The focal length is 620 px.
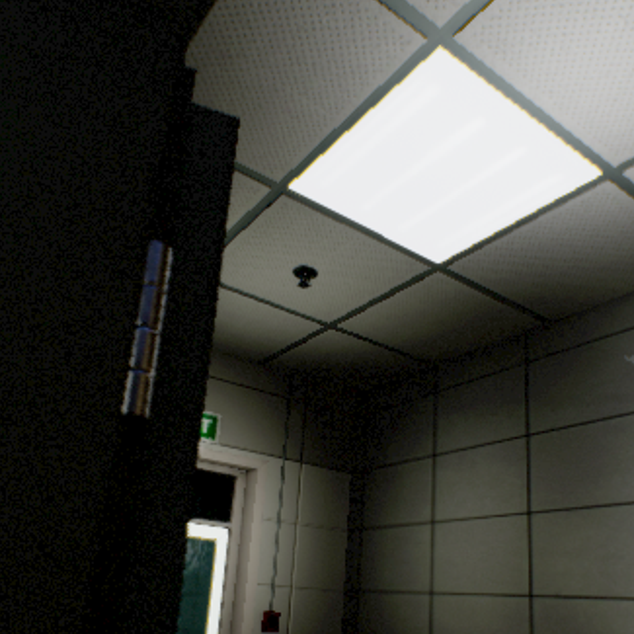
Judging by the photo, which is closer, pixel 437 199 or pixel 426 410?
pixel 437 199

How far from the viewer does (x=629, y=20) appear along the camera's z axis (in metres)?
2.13

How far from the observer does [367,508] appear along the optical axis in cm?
483

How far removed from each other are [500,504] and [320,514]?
63.8 inches

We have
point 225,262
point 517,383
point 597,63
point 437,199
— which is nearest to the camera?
point 597,63

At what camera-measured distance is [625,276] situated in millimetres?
3405

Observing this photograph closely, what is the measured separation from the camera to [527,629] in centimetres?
330

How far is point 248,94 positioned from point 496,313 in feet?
6.84

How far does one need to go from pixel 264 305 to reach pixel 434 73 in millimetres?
1988

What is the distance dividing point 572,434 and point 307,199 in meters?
2.01

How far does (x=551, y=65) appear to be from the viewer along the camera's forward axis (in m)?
2.29

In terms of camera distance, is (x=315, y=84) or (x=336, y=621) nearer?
(x=315, y=84)

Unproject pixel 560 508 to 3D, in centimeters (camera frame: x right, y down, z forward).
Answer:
(141, 111, 342)

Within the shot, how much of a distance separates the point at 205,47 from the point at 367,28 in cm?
56

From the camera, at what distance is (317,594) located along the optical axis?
4584mm

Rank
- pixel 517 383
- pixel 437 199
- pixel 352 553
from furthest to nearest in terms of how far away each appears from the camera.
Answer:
pixel 352 553, pixel 517 383, pixel 437 199

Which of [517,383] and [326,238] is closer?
[326,238]

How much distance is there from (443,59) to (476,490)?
8.77ft

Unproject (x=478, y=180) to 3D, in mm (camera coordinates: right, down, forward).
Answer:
(704, -556, 2834)

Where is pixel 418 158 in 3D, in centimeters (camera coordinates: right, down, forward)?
(43, -62, 275)

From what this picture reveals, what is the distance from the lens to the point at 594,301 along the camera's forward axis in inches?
144

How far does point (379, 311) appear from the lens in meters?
3.99

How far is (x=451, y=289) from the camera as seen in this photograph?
3.68 metres
